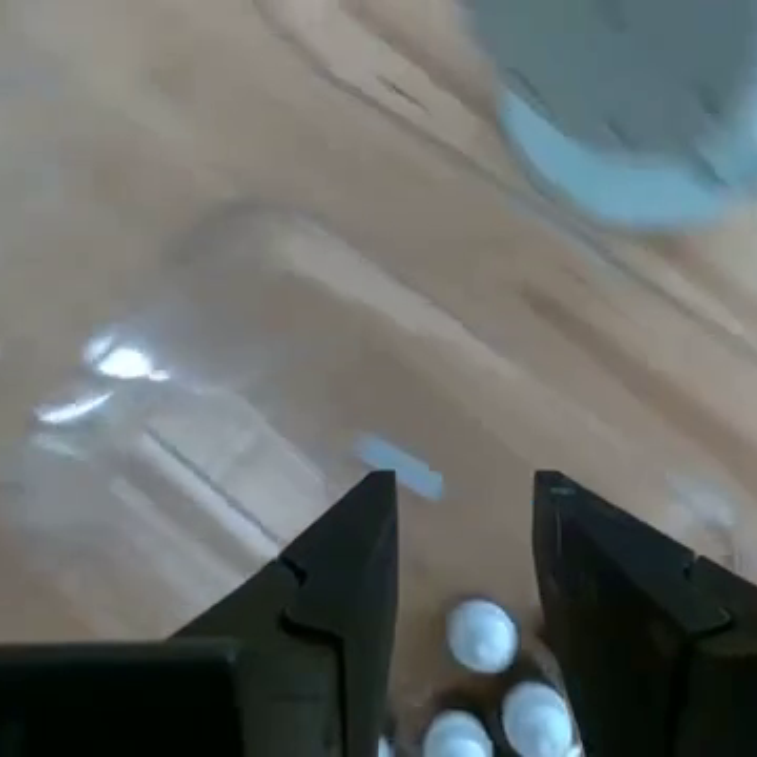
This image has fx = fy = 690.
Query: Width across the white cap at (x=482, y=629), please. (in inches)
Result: 0.8 in
